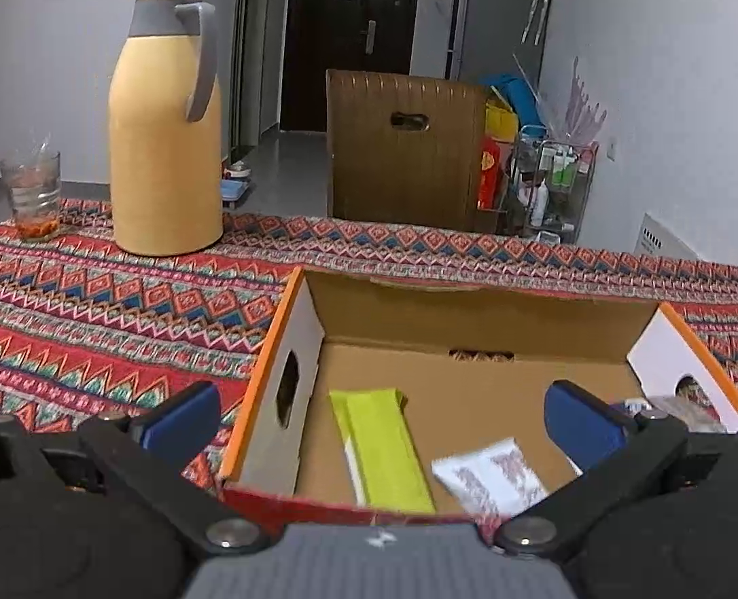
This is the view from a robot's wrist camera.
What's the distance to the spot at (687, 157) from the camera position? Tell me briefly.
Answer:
1.24 m or so.
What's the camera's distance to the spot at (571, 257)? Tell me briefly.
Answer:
Roughly 0.65 m.
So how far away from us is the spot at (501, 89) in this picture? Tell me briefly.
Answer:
Approximately 2.54 m.
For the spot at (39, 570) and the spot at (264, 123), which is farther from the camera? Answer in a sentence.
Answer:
It's the spot at (264, 123).
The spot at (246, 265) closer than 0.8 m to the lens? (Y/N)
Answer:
Y
